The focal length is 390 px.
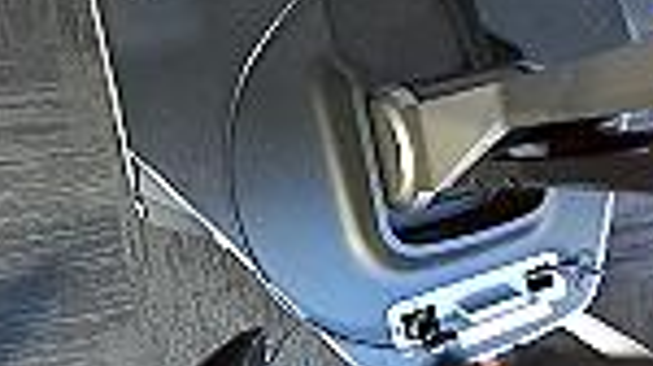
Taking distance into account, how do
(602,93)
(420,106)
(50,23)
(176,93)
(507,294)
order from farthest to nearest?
(50,23), (507,294), (176,93), (420,106), (602,93)

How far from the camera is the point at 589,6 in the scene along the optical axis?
0.523 meters

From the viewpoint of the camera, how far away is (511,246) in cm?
45.4

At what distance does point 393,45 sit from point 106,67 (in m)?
0.315

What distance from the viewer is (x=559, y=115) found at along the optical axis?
22.4 cm

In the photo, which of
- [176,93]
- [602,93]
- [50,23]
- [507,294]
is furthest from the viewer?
[50,23]

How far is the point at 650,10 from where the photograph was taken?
36.81 inches

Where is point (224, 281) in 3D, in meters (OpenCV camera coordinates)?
(-0.181, 0.173, 0.681)

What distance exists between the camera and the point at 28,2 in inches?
23.04

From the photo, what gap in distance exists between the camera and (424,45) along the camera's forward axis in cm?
48.3

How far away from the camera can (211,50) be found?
391 millimetres

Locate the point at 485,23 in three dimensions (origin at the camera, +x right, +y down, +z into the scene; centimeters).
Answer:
(19.1, -19.2, 47.7)

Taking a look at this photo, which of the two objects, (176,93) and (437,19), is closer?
(176,93)

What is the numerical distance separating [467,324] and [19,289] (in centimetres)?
65.2

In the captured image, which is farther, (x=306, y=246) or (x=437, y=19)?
(x=437, y=19)

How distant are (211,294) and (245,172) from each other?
0.374m

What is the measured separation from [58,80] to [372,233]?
1.824ft

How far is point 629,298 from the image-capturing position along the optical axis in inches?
38.22

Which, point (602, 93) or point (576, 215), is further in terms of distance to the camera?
point (576, 215)

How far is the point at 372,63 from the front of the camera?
1.507 feet

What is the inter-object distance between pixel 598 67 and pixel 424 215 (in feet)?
0.922

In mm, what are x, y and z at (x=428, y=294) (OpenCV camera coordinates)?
(109, 119, 422)

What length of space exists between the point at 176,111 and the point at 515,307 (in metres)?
0.426
